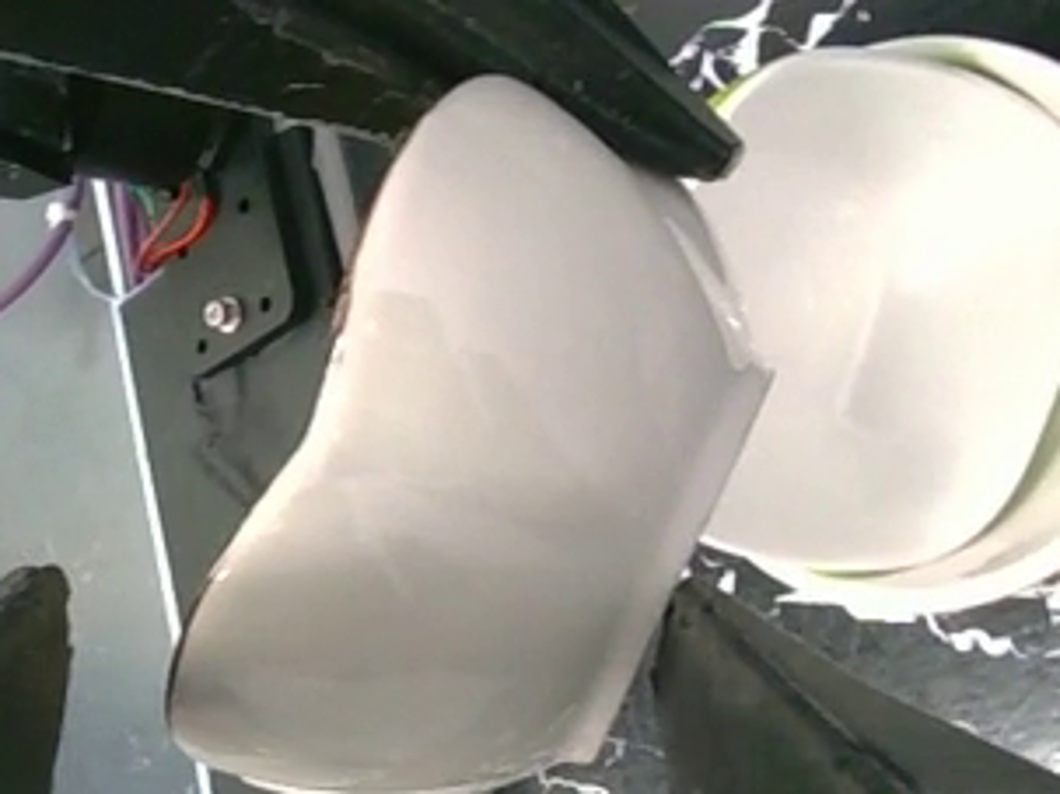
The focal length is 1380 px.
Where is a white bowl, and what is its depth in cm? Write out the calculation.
Location: (900, 218)
Edges: (893, 57), (893, 568)
Size in the image = 568 - 57 = 511 px
True size ≈ 10.0 cm
Distance from the camera = focal length · true size / size in the image = 1380 · 10.0 / 511 = 27.0 cm
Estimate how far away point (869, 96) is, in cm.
26.5
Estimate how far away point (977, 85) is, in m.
0.263
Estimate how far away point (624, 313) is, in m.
0.135
